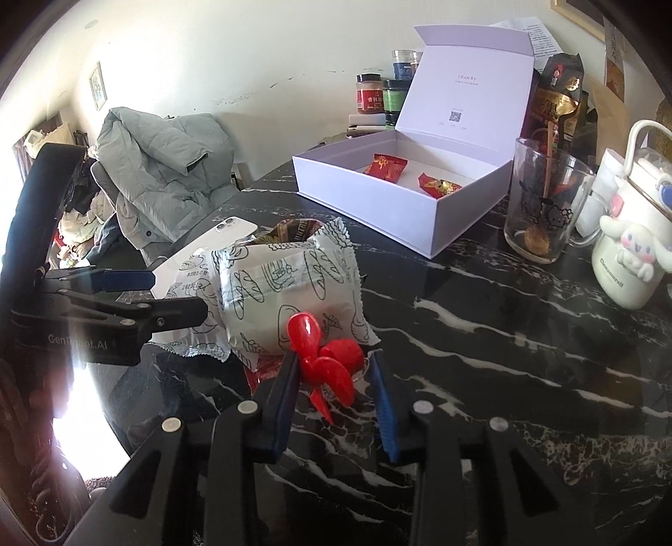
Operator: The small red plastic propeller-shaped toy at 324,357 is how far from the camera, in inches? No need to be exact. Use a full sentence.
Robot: The small red plastic propeller-shaped toy at 324,357 sits 4 inches from the camera.
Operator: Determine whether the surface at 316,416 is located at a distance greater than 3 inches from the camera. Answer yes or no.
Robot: yes
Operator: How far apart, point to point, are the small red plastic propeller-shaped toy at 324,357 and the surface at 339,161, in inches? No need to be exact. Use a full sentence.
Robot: A straight line from the small red plastic propeller-shaped toy at 324,357 to the surface at 339,161 would be 13 inches long.
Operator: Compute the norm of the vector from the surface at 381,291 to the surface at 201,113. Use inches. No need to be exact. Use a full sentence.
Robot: A string stretched from the surface at 381,291 to the surface at 201,113 would measure 43 inches.
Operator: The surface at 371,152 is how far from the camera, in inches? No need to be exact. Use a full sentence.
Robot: From the look of it, the surface at 371,152 is 15 inches from the camera.
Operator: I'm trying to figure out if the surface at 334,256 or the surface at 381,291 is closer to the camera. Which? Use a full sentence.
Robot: For the surface at 334,256 versus the surface at 381,291, closer to the camera is the surface at 334,256.
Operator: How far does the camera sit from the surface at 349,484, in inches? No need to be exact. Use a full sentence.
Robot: The z-distance from the camera to the surface at 349,484 is 4 inches.
